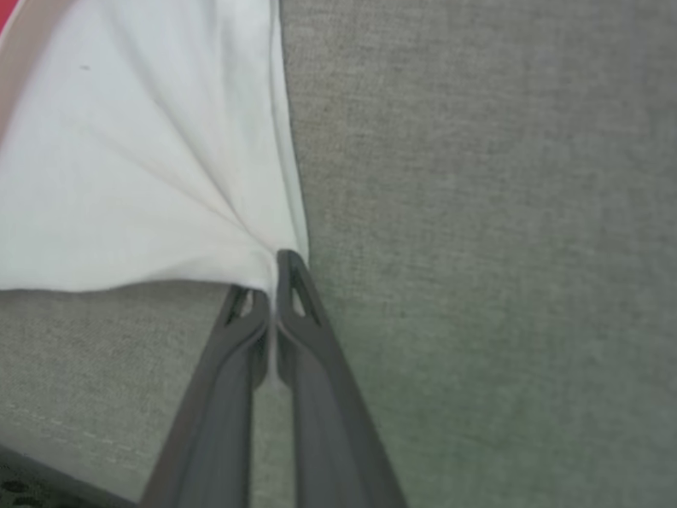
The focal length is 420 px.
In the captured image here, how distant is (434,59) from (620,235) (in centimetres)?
6.9

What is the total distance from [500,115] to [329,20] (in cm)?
5.9

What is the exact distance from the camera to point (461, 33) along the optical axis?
125 mm

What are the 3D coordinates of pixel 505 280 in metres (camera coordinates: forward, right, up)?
(0.121, 0.044, -0.007)

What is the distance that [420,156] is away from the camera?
0.411 feet

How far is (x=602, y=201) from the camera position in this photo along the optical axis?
121 mm

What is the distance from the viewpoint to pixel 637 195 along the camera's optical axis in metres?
0.12

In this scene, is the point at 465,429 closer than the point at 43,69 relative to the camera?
Yes

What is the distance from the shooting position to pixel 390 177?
0.12 metres

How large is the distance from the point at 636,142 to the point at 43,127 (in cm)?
18.7

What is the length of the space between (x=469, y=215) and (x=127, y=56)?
0.12 metres

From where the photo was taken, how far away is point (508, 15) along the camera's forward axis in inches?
4.89

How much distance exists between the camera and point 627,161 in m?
0.12

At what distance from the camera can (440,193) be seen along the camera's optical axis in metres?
0.12

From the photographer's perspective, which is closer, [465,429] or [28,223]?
[465,429]

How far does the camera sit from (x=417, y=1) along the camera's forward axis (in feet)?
0.41

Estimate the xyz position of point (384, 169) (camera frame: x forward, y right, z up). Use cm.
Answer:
(12.6, 1.3, 2.5)

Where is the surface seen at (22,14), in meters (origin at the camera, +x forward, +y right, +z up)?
(0.130, -0.114, 0.088)

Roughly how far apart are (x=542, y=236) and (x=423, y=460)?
6.7 cm

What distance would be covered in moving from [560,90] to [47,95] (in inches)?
6.63
